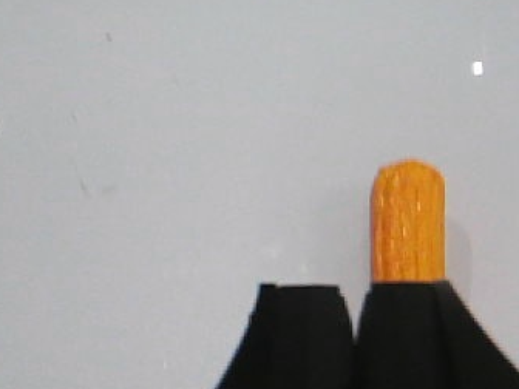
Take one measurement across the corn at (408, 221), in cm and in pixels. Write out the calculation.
True span ≈ 4.2 cm
Edge pixels: (371, 221), (444, 221)
Span in pixels = 444 - 371 = 73 px
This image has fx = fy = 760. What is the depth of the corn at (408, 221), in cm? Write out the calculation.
Distance = focal length · true span / span in pixels = 760 · 4.2 / 73 = 43.7 cm
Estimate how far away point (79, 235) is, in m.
0.516
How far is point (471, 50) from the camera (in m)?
0.612
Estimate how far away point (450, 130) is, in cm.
54.2
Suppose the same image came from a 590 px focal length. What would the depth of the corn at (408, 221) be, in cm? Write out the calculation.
Distance = focal length · true span / span in pixels = 590 · 4.2 / 73 = 33.9 cm
